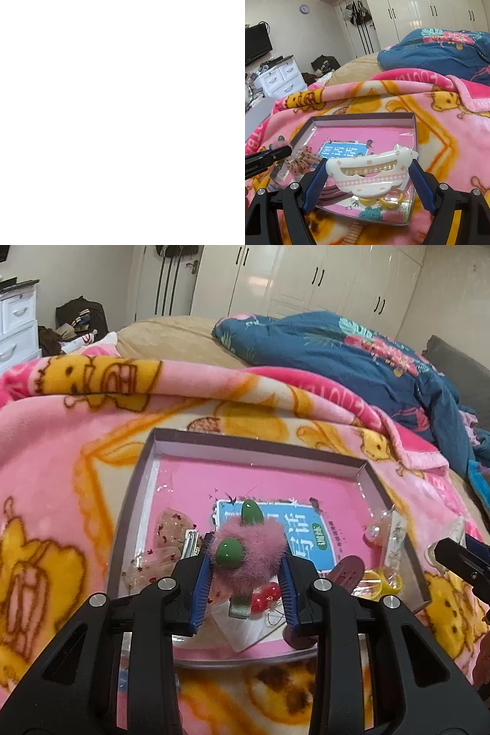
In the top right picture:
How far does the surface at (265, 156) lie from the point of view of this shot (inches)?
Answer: 5.2 in
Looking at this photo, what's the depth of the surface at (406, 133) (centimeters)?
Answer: 27.4 cm
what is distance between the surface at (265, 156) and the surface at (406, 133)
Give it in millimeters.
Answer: 275 mm
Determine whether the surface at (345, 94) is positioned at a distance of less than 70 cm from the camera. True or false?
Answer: true
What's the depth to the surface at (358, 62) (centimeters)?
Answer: 112.3 cm
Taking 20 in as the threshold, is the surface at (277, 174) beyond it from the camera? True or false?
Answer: false
